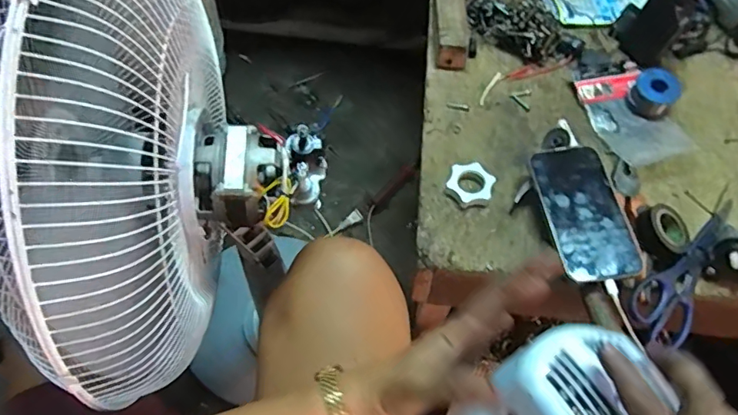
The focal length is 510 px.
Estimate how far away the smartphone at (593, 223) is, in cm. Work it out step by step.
Edges: (557, 148), (610, 279)
Real size across the view ~ 15.1 cm
Size in pixels = sqrt((610 - 557)**2 + (279 - 148)**2) = 141 px
Distance from the camera = focal length * real size / size in pixels = 510 * 15.1 / 141 = 54.6 cm
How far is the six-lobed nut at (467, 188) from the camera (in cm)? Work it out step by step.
Edges: (445, 183), (495, 183)
Real size across the view ~ 5.8 cm
Size in pixels = 495 - 445 = 50 px
Distance from the camera = focal length * real size / size in pixels = 510 * 5.8 / 50 = 59.2 cm
